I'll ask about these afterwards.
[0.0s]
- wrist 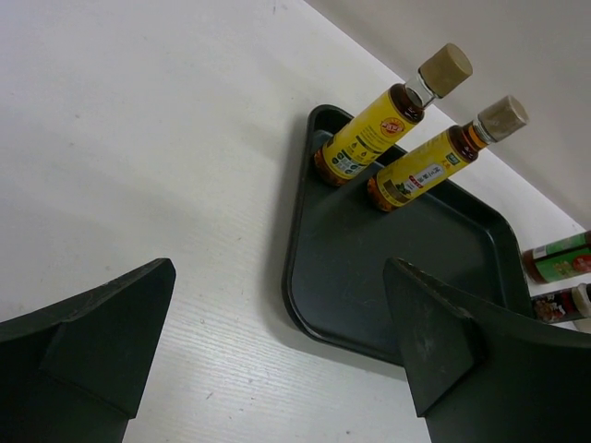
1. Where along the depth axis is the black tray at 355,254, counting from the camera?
around 33.7 centimeters
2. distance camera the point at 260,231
around 29.0 centimeters
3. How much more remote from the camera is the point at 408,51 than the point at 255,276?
around 26.6 centimeters
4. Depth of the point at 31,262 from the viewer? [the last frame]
around 19.8 centimeters
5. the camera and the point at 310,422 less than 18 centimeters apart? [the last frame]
no
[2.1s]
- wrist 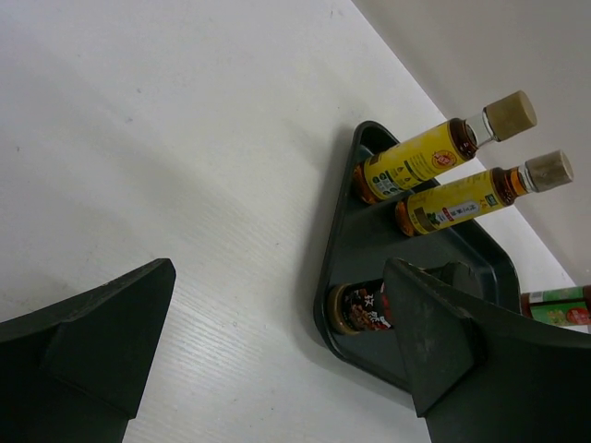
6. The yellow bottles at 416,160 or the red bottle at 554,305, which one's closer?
the yellow bottles
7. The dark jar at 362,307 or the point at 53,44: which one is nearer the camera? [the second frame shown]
the point at 53,44
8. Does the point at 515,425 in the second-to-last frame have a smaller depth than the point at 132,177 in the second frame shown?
yes
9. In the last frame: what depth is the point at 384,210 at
around 37.4 centimeters
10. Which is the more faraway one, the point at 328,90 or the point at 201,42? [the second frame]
the point at 328,90
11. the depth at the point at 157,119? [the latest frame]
around 23.6 centimeters
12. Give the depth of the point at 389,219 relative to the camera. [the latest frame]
around 37.6 centimeters
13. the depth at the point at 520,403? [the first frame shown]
around 6.3 centimeters
